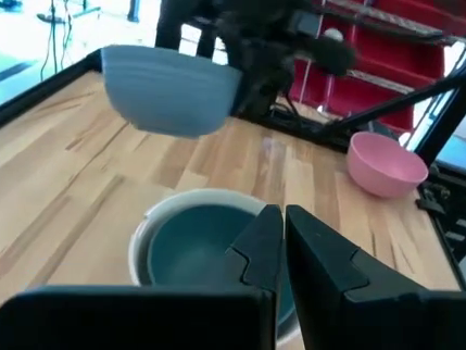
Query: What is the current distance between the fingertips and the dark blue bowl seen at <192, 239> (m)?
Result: 0.279 meters.
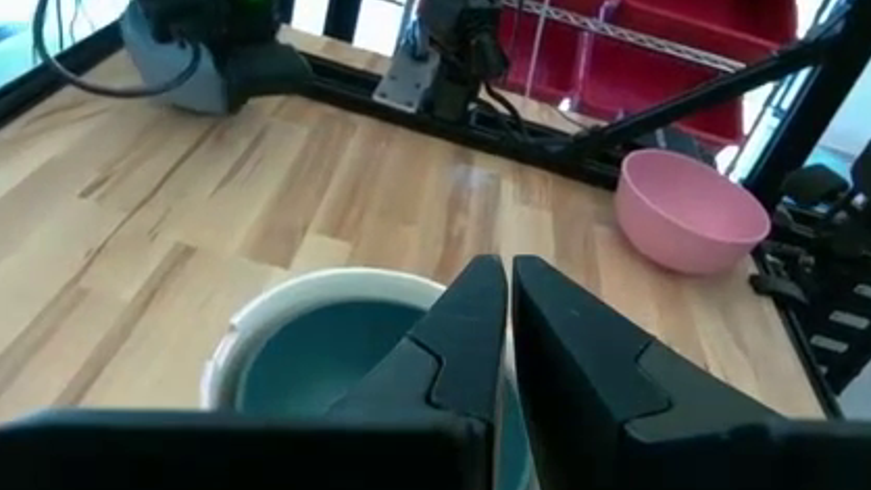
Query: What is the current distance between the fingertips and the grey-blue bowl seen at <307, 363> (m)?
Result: 0.283 meters.
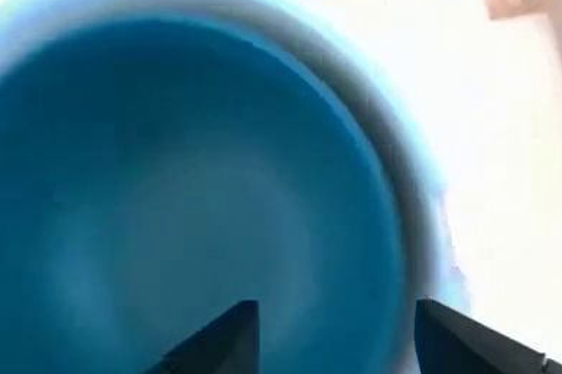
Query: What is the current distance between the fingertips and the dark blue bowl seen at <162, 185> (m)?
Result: 0.117 meters.
